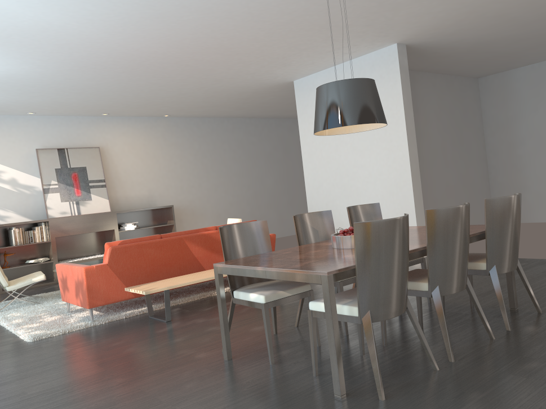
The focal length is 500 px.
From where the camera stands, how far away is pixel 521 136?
401 inches

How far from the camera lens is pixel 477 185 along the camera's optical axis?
1048 cm

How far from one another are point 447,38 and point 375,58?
3.44ft

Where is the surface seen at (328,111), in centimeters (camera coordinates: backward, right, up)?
(-366, 41, 68)

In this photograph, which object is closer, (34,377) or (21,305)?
(34,377)

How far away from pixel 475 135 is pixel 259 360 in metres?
8.59

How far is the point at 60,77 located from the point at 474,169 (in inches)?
317

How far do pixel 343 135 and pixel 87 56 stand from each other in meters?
4.08

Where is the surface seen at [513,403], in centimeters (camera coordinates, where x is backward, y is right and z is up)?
(-253, 120, -100)

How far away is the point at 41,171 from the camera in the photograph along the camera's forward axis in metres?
9.25

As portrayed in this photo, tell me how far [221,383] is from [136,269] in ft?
8.57

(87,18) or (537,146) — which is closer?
(87,18)

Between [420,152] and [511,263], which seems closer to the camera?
[511,263]

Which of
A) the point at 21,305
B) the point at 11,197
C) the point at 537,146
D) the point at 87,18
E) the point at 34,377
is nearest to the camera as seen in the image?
the point at 34,377

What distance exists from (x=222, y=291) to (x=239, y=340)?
0.69 m

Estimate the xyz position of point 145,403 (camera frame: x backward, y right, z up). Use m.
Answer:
(-3.04, -0.77, -1.20)

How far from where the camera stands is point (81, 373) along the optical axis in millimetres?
3734

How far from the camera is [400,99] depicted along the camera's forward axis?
7.27 meters

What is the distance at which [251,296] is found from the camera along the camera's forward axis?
3597 mm

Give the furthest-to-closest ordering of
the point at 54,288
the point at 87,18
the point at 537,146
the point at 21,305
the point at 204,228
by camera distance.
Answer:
the point at 537,146 → the point at 54,288 → the point at 21,305 → the point at 204,228 → the point at 87,18

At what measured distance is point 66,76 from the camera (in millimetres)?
6994

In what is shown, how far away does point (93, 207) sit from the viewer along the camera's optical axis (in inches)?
382

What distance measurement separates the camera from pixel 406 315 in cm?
433
